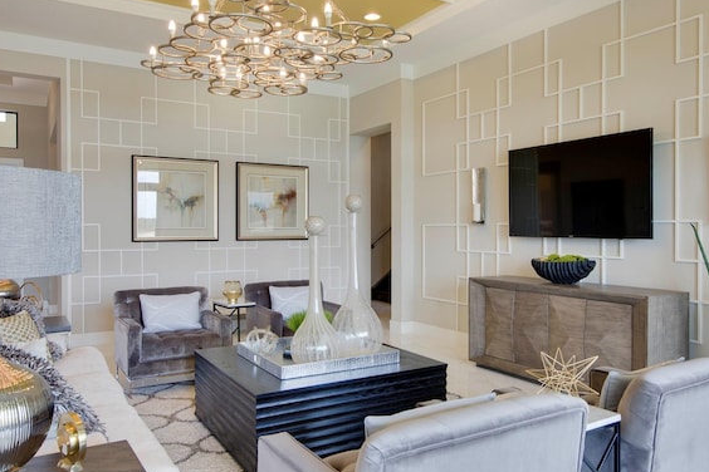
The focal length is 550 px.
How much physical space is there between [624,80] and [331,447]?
11.5ft

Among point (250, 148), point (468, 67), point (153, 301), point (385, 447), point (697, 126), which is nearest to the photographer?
point (385, 447)

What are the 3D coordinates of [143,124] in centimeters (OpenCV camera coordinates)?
(-231, -122, 618)

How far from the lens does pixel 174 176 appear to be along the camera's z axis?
629cm

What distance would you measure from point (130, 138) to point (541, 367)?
188 inches

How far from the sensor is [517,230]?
16.7 feet

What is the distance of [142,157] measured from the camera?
20.1 feet

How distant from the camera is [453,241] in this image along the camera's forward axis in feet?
19.5

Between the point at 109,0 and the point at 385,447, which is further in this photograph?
the point at 109,0

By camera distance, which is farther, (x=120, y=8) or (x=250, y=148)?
(x=250, y=148)

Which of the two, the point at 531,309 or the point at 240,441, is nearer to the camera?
the point at 240,441

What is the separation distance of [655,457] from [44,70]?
6.17m

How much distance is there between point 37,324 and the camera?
3.24 meters

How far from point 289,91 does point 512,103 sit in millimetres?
2149

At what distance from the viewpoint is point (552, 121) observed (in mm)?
4820

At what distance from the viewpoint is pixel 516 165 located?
16.7 feet

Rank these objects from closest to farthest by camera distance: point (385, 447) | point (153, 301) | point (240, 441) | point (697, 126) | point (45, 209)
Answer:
point (45, 209) < point (385, 447) < point (240, 441) < point (697, 126) < point (153, 301)

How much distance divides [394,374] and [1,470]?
2.03m

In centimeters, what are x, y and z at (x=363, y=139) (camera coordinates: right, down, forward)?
(13, -132, 764)

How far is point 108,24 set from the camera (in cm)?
528

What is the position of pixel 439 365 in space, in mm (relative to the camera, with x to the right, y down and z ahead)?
(481, 736, 3111)

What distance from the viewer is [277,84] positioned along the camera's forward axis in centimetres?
413

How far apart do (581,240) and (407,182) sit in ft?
7.93
